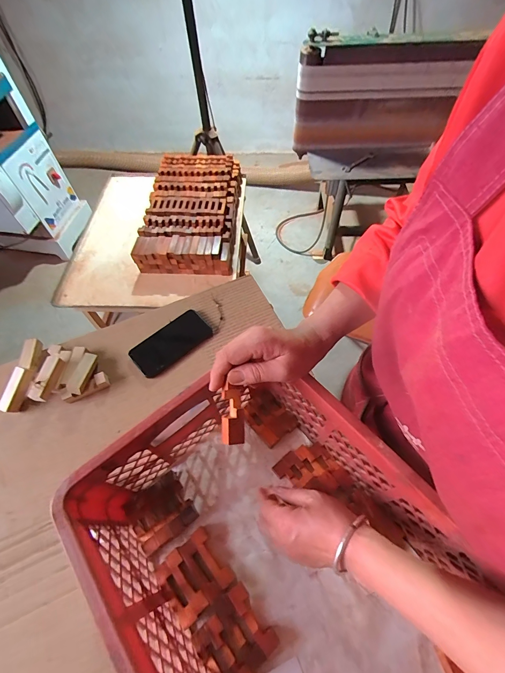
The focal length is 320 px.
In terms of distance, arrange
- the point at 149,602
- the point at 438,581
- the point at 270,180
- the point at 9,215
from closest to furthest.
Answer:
the point at 438,581 → the point at 149,602 → the point at 9,215 → the point at 270,180

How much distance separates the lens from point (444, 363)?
0.649ft

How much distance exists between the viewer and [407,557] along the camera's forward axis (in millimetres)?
312

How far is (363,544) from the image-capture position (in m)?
0.334

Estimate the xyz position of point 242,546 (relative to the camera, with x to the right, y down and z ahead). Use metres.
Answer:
(-0.014, 0.303, 0.457)

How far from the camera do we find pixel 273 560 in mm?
446

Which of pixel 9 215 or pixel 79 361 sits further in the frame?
pixel 9 215

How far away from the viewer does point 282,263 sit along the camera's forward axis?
1.870 meters

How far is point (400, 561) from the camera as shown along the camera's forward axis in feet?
1.019

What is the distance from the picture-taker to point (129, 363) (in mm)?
632

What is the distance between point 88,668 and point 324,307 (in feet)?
1.821

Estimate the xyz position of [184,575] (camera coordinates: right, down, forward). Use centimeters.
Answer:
(-9.2, 32.2, 42.8)

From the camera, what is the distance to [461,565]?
355 mm

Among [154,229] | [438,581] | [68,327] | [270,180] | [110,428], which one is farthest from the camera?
[270,180]

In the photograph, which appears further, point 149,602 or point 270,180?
point 270,180

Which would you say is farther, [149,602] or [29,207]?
[29,207]

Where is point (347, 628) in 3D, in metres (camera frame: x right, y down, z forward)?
(0.121, 0.373, 0.406)

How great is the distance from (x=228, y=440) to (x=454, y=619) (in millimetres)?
244

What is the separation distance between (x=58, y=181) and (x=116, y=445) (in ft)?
6.261

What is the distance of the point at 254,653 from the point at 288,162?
2561mm

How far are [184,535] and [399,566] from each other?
297 millimetres

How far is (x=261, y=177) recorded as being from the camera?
7.284 feet

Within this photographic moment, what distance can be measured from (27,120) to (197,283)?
1305mm
